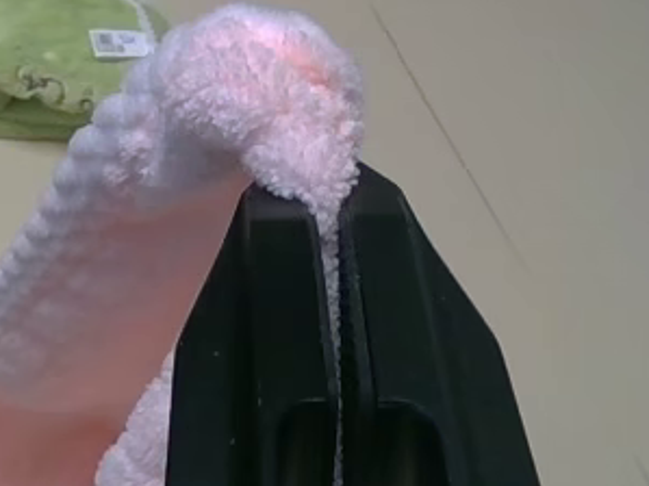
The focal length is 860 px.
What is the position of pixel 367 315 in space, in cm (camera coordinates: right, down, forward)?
(0.5, 0.8, 9.6)

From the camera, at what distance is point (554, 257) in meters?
0.574

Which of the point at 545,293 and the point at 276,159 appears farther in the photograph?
the point at 545,293

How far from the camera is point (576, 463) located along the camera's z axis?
475 mm

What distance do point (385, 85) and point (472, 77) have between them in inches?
3.26

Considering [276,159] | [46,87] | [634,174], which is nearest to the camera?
[276,159]

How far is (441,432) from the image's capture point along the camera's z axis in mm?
83

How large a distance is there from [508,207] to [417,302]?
50.9 centimetres

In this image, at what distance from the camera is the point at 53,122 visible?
47.4 cm

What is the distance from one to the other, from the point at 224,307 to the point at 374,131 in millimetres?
507

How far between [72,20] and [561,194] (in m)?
0.356

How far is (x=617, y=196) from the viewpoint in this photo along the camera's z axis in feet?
2.108

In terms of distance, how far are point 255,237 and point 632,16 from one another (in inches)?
32.81

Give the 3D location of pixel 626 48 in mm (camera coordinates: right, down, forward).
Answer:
(278, -180, 797)

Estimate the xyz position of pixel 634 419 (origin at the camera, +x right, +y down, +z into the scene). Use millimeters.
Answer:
(172, 97, 508)

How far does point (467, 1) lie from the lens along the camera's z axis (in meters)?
0.759

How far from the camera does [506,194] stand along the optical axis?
0.600 meters

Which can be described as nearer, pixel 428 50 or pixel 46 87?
pixel 46 87

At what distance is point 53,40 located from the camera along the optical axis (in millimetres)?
479

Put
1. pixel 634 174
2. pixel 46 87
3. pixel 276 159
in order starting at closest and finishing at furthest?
pixel 276 159 < pixel 46 87 < pixel 634 174

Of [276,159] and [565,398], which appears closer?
[276,159]

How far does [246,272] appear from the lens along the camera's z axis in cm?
10.3

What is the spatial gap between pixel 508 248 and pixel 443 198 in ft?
0.170
